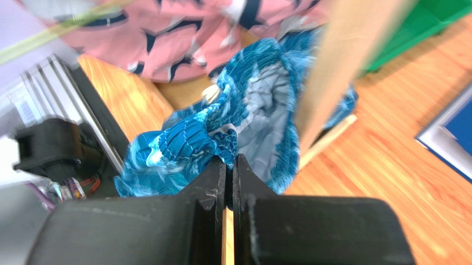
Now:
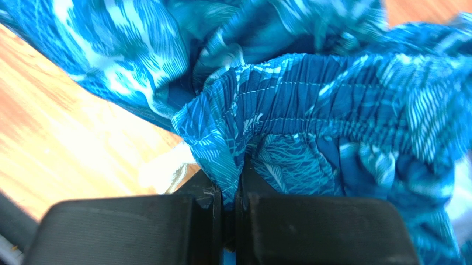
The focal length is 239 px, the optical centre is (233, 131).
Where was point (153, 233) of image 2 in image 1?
on the gripper
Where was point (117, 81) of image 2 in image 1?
hidden
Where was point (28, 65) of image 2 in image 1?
hidden
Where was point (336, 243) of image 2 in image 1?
on the gripper
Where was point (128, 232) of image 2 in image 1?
on the gripper
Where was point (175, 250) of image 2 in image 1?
on the gripper
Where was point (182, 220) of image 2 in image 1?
on the gripper
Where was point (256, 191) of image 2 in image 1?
on the gripper
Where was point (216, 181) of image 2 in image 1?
on the gripper
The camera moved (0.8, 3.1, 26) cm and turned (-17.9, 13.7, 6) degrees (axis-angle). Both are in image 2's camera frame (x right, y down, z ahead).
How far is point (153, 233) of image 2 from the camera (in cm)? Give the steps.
In image 1: it moves with the camera, so can't triangulate
Depth by eye ≈ 3.1 cm
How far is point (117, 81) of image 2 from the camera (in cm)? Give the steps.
In image 1: hidden, so can't triangulate
Depth by eye ≈ 11.2 cm
